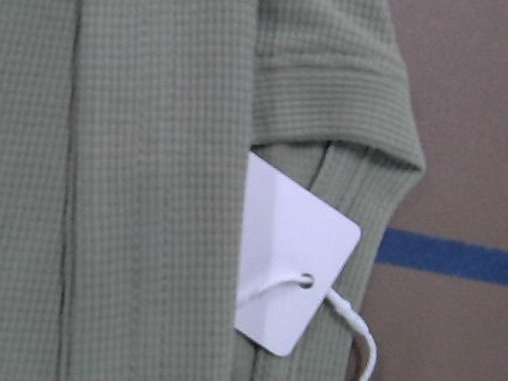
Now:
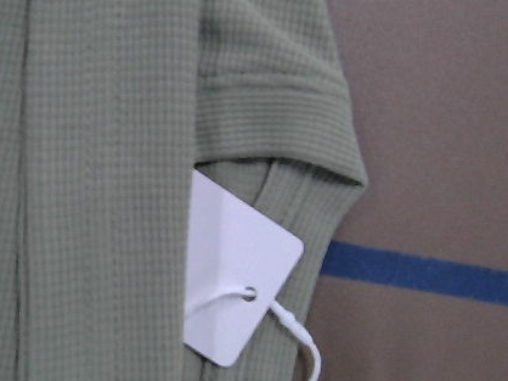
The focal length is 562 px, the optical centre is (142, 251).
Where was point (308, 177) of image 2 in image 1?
[365, 161]
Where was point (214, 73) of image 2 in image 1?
[271, 53]
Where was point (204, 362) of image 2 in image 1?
[258, 350]
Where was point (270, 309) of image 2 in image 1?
[326, 297]
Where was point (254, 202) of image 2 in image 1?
[310, 186]
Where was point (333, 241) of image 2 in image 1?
[390, 228]
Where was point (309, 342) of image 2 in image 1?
[365, 332]
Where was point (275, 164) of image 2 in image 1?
[332, 148]
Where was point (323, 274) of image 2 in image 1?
[380, 262]
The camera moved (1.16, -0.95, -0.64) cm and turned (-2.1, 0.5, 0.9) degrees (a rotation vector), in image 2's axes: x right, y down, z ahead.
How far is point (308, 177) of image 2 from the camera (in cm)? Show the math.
Same point in image 1: (365, 161)
Lens distortion: small
With the camera's turn undone = (365, 161) rotated by (2.1, -0.5, -0.9) degrees = (359, 137)
Disparity in x = 359 - 308 = 51 px
Pixels from centre = 359 - 142 = 217 px
Depth = (focal length * move right - pixels from centre * move ahead) / disparity = (562 * 1.16 - 217 * (-0.64)) / 51 = (651.92 - (-138.88)) / 51 = 790.8 / 51 = 15.5 cm
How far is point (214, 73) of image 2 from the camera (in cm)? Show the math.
Same point in image 1: (271, 53)
Lens distortion: small
With the camera's turn undone = (271, 53) rotated by (2.1, -0.5, -0.9) degrees = (264, 28)
Disparity in x = 264 - 214 = 50 px
Pixels from centre = 264 - 142 = 122 px
Depth = (focal length * move right - pixels from centre * move ahead) / disparity = (562 * 1.16 - 122 * (-0.64)) / 50 = (651.92 - (-78.08)) / 50 = 730 / 50 = 14.6 cm
